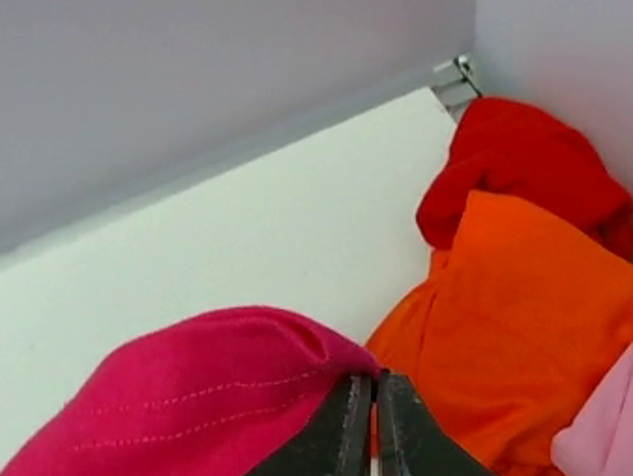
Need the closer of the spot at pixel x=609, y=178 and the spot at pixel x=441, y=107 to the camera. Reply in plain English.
Comparing the spot at pixel x=609, y=178 and the spot at pixel x=441, y=107, the smaller distance from the camera belongs to the spot at pixel x=609, y=178.
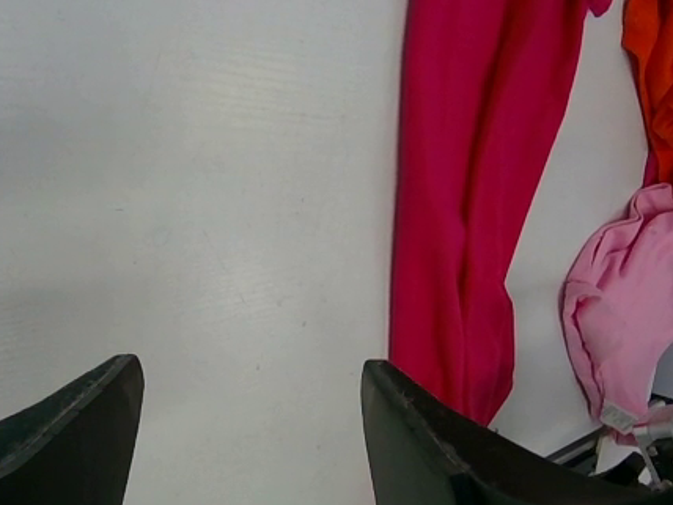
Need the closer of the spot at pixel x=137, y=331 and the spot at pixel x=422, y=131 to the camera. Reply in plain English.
Comparing the spot at pixel x=137, y=331 and the spot at pixel x=422, y=131, the smaller distance from the camera belongs to the spot at pixel x=137, y=331.
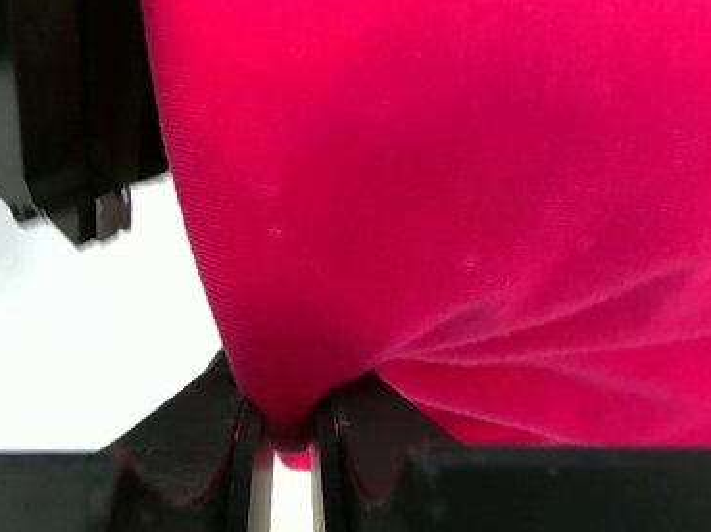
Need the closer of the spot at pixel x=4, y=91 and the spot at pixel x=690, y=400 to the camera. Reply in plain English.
Comparing the spot at pixel x=4, y=91 and the spot at pixel x=690, y=400, the smaller distance from the camera belongs to the spot at pixel x=4, y=91.
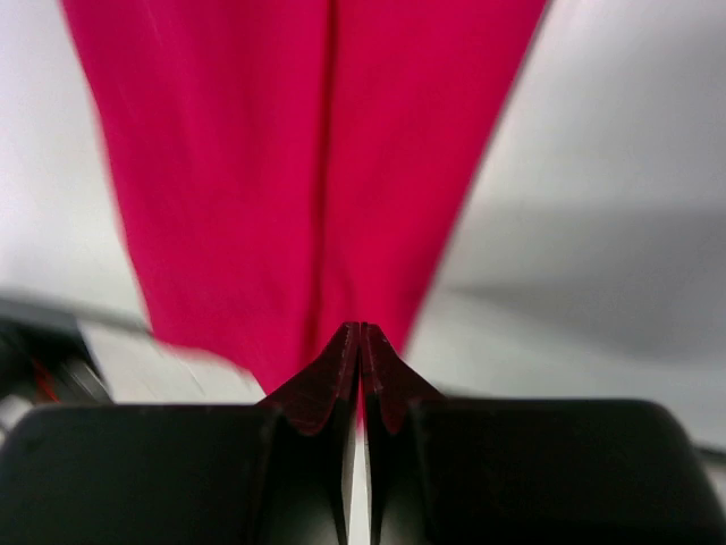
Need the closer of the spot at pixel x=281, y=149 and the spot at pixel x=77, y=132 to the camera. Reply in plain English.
Comparing the spot at pixel x=281, y=149 and the spot at pixel x=77, y=132, the smaller distance from the camera belongs to the spot at pixel x=281, y=149.
